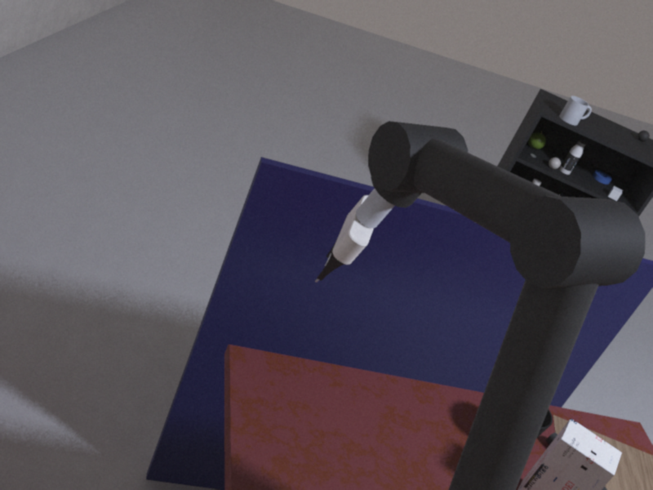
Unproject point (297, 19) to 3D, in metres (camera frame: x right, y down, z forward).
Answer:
(-0.192, -1.493, 5.140)

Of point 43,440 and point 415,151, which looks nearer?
point 415,151

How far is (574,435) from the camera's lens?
1.258 metres

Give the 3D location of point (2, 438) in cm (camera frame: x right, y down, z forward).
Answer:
(-78.2, 46.5, 187.3)

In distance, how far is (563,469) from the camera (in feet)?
4.126

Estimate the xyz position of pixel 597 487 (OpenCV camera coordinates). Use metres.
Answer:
(0.432, 0.387, 1.238)

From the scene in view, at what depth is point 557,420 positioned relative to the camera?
154.8 cm

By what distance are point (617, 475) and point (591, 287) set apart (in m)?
0.748

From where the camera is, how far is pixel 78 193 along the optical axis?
275.9 cm

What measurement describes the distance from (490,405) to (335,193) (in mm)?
624

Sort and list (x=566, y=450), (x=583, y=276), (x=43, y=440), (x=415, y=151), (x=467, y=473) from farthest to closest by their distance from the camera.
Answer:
(x=43, y=440) → (x=566, y=450) → (x=415, y=151) → (x=467, y=473) → (x=583, y=276)

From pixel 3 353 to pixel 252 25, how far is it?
314.7 centimetres

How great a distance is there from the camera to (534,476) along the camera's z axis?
1.289 meters

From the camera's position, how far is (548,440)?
57.92 inches

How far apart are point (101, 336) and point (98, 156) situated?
983 millimetres

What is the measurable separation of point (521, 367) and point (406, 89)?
4043mm

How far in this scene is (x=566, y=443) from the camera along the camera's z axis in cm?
123.9

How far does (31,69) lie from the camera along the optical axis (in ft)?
10.989

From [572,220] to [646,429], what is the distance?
90.90 inches

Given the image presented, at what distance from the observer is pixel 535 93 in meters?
5.718

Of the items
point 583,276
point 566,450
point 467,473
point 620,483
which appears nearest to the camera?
point 583,276

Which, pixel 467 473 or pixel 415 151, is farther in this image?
pixel 415 151
